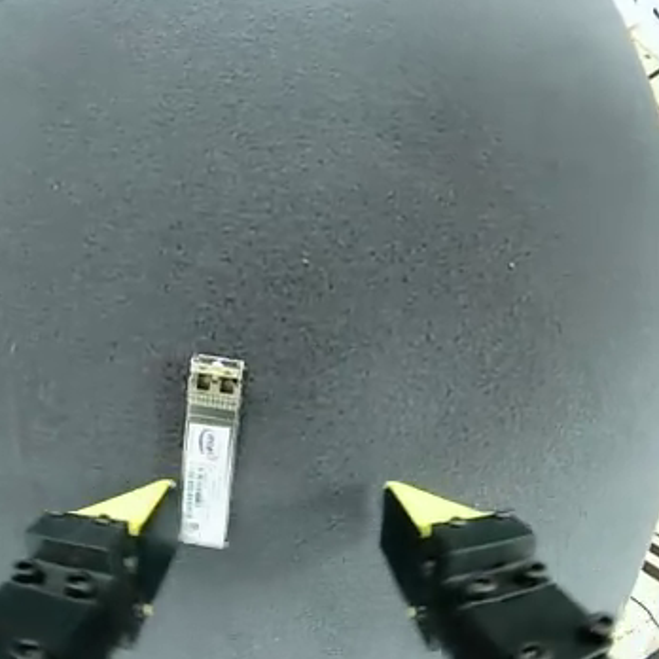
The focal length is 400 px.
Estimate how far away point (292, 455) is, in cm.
11.2
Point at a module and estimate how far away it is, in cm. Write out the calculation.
Position in the image: (207, 453)
Opposite edges: (181, 448), (236, 454)
Apparent size = √((236 - 181)² + (454 - 448)²) = 55 px
Actual size ≈ 1.5 cm
Depth = focal length · actual size / apparent size = 400 · 1.5 / 55 = 10.9 cm
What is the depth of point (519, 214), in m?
0.11
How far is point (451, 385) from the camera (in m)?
0.11
